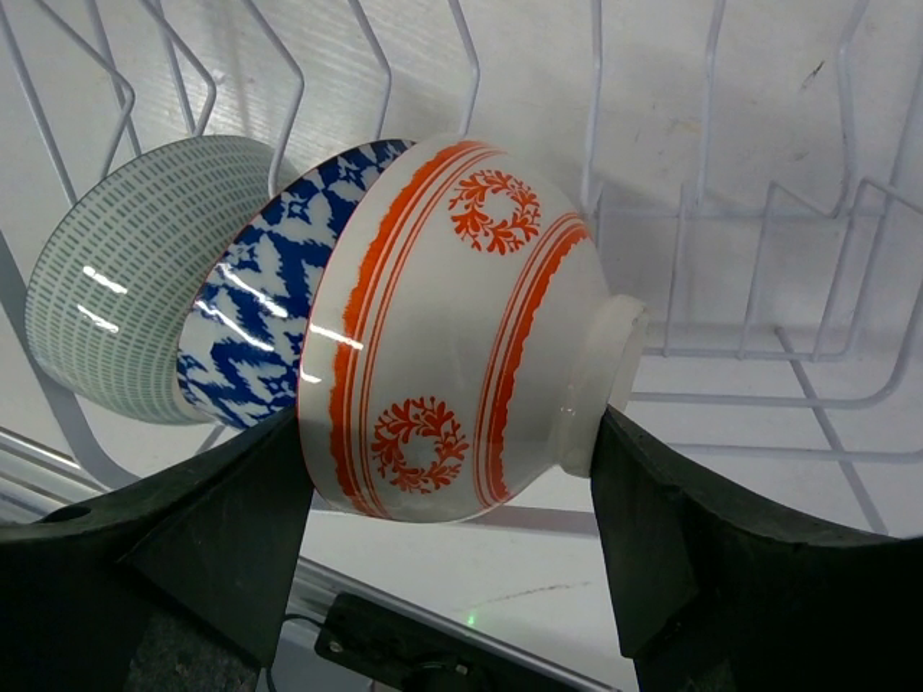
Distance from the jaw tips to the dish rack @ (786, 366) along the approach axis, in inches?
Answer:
about 3 inches
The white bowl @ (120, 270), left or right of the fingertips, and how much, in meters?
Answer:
left: 0.09 meters
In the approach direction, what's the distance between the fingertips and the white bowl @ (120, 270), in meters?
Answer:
about 0.03 meters
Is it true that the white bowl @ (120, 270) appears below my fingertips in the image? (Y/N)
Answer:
N
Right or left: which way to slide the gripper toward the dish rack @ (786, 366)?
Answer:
right
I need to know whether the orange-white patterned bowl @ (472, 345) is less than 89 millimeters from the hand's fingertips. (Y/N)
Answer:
Y
